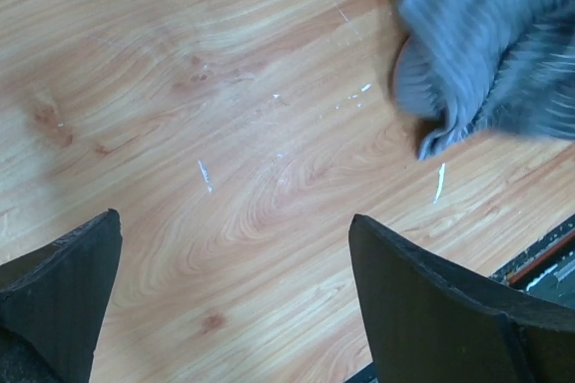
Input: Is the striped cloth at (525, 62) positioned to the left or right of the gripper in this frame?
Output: right
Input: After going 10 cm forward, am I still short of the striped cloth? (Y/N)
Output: Y
